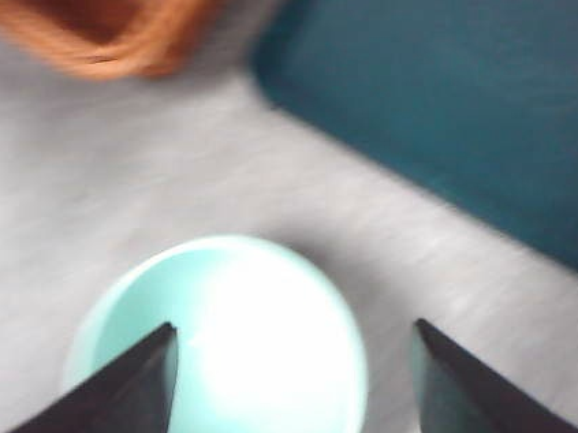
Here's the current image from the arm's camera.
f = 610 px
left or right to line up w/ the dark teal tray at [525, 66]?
right

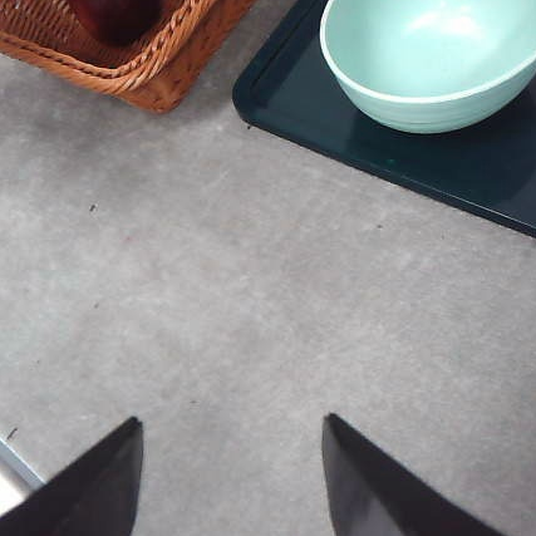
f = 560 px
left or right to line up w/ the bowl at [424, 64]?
right

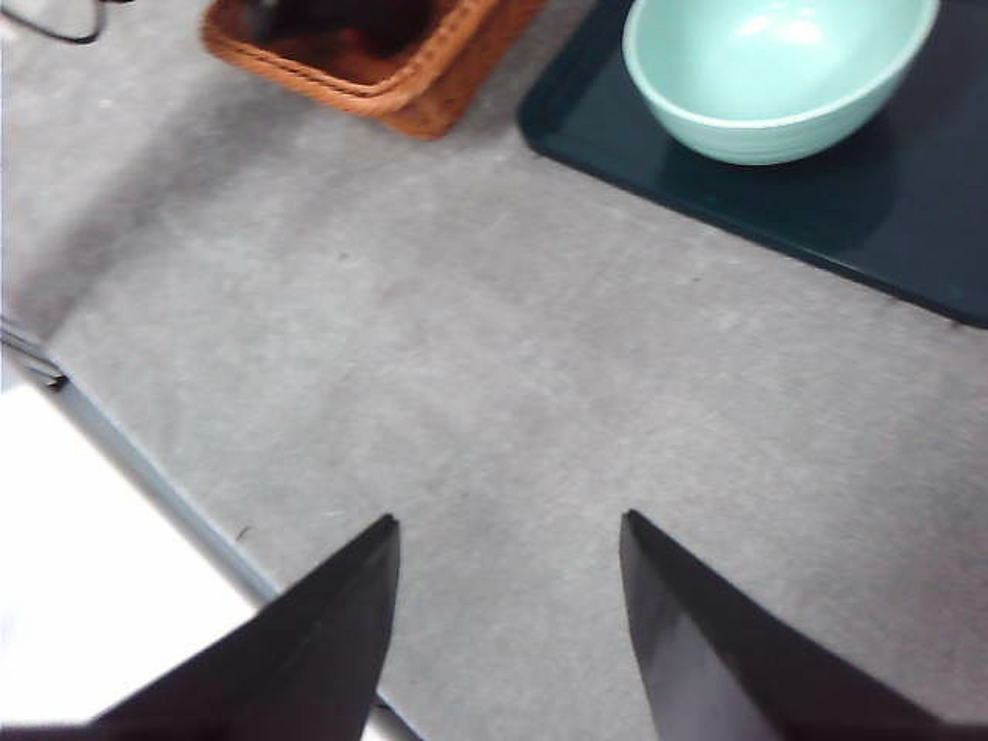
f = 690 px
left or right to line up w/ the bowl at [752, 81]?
right

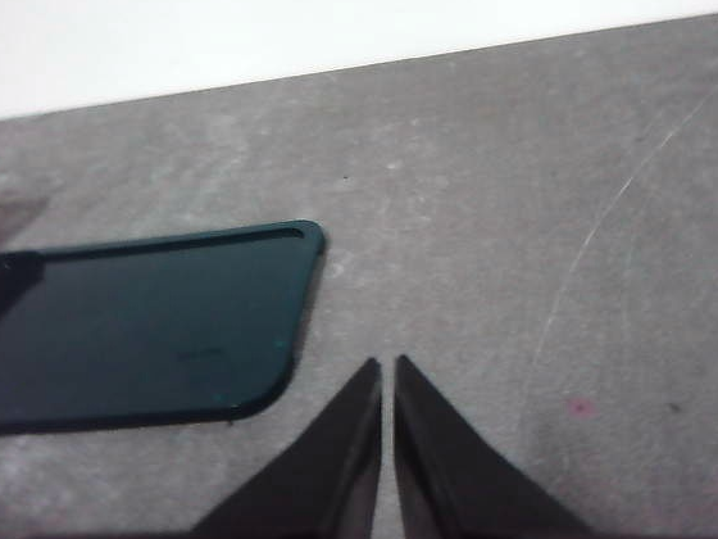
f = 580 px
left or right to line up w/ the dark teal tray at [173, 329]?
left

